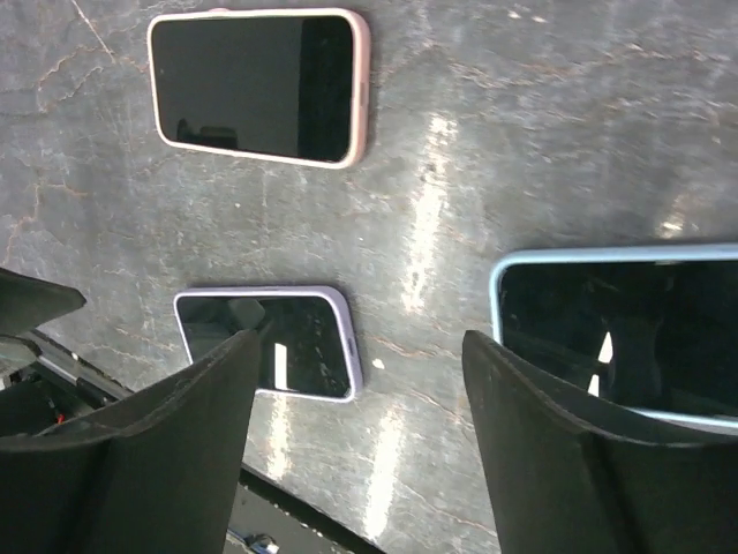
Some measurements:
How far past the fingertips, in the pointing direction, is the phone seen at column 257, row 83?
16.0 cm

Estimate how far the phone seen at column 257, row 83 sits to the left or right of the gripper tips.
Left by 5.7 cm

